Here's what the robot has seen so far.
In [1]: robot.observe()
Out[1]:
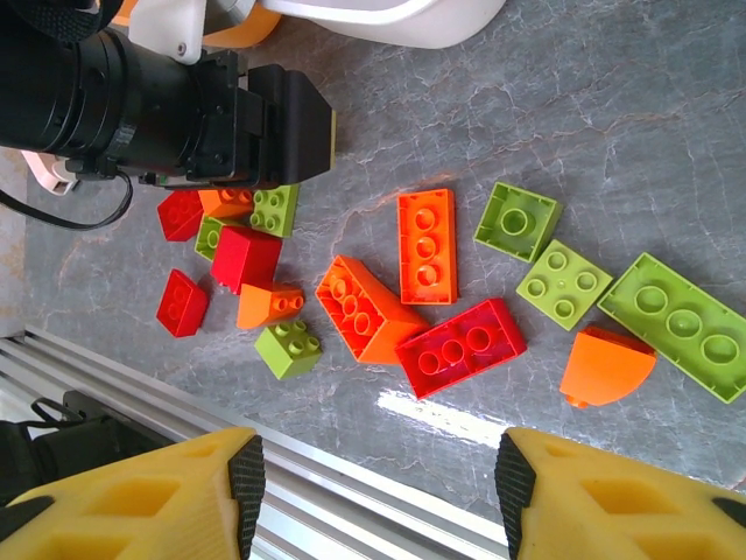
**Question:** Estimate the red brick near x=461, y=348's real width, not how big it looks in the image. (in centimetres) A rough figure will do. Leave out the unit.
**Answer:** 3

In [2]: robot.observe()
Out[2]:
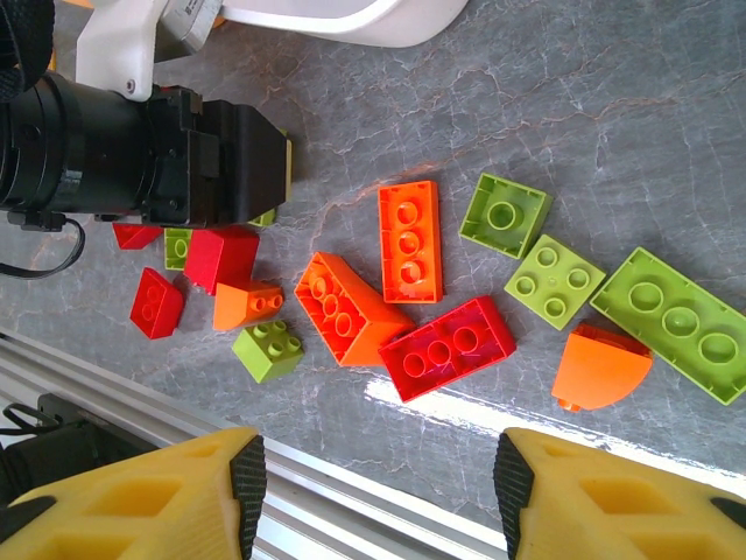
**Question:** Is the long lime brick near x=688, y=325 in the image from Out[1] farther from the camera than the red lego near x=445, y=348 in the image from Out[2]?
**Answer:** No.

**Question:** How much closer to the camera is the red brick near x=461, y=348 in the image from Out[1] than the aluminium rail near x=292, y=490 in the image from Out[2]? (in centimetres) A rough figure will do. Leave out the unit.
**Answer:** 7

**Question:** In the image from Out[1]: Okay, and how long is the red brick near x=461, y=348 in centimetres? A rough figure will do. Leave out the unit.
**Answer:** 7

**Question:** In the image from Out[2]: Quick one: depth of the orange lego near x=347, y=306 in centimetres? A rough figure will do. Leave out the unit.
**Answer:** 25

